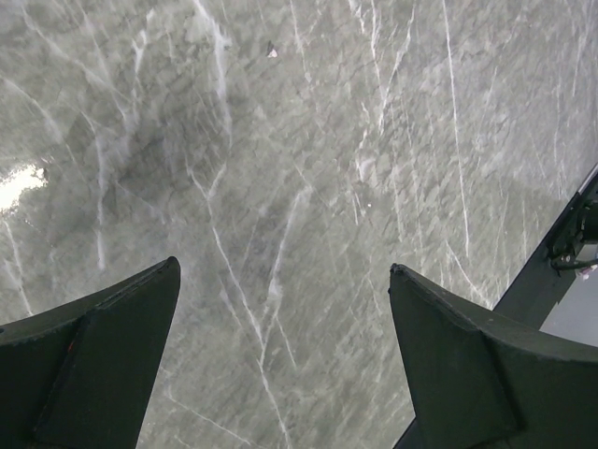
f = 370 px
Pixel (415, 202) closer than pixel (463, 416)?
No.

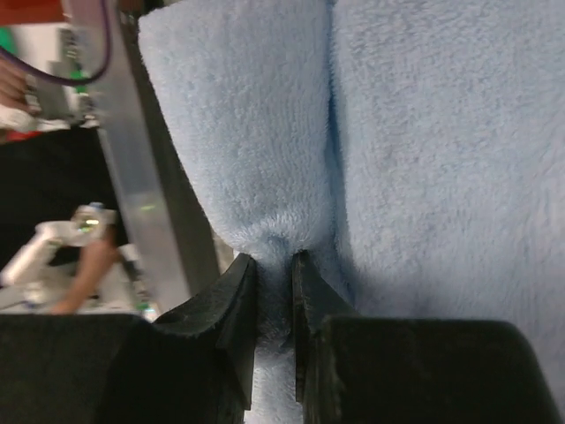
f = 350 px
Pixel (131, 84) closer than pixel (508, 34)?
No.

